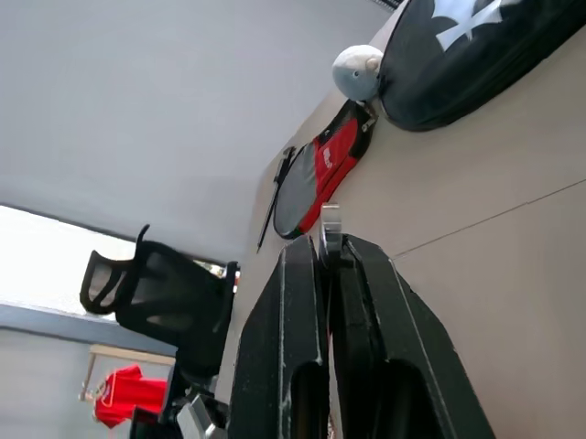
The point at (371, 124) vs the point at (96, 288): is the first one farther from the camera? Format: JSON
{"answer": false}

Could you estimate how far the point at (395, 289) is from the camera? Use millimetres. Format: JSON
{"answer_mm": 69}

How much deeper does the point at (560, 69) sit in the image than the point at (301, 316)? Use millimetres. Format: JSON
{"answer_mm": 177}

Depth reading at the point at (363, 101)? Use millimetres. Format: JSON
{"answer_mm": 505}

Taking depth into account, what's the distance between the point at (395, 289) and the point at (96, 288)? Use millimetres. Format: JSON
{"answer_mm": 1362}

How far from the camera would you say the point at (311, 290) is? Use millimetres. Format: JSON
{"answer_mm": 69}

